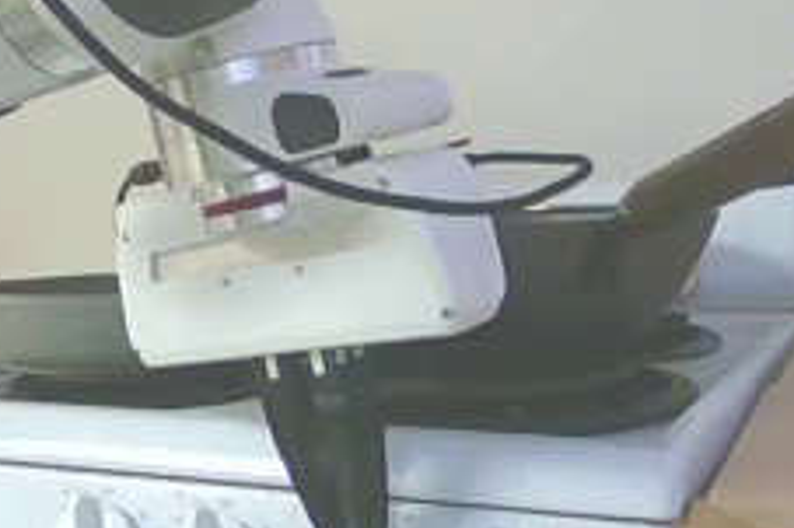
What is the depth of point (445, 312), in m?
0.531
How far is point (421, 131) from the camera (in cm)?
54.7
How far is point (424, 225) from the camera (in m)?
0.525
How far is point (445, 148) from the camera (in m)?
0.549
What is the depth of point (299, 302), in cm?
58.4
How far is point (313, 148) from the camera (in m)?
0.540
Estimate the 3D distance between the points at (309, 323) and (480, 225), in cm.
8.5
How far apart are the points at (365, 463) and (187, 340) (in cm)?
10.1
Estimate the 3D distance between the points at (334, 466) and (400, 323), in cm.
8.5
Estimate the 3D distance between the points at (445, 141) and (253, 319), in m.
0.116
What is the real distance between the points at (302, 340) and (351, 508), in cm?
7.7
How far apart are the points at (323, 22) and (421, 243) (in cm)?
11.5
